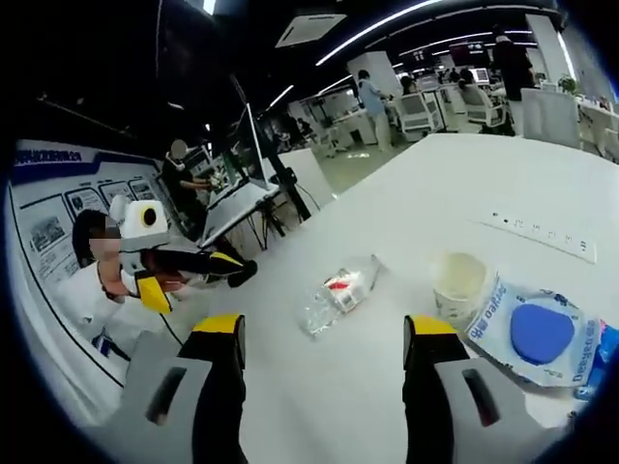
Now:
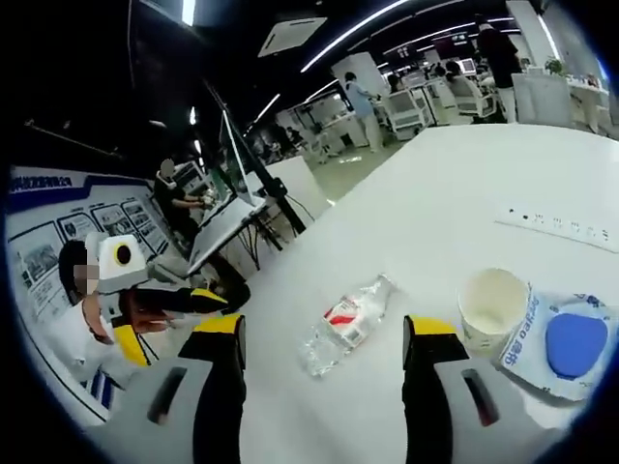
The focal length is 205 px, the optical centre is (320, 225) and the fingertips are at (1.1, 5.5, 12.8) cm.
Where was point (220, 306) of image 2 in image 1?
[235, 268]
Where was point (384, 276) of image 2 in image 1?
[376, 256]
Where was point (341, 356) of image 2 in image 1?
[335, 318]
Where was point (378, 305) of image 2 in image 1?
[369, 278]
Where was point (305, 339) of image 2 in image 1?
[304, 303]
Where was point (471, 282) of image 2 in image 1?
[443, 260]
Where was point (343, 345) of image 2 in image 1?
[337, 309]
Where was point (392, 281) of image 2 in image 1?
[382, 260]
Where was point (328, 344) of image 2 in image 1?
[324, 307]
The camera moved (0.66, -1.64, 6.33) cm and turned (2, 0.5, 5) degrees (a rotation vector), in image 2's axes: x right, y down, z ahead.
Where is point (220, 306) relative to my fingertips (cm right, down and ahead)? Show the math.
Same point in image 1: (235, 268)
Lens distortion: too large to triangulate
Depth: about 19.5 cm
Right of the camera: about -11.2 cm
Down from the camera: about 9.1 cm
From the fingertips = (right, down, depth) - fingertips = (-11.2, 9.1, 19.5) - (1.1, 5.5, 12.8) = (-12.3, 3.6, 6.7) cm
Would closing now pinch that exact spot? no
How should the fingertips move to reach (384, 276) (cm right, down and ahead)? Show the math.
Same point in image 1: (376, 256)
Lens distortion: too large to triangulate
Depth: about 25.8 cm
Right of the camera: about 8.6 cm
Down from the camera: about 6.9 cm
From the fingertips = (right, down, depth) - fingertips = (8.6, 6.9, 25.8) - (1.1, 5.5, 12.8) = (7.5, 1.4, 13.0) cm
Would closing now pinch that exact spot? no
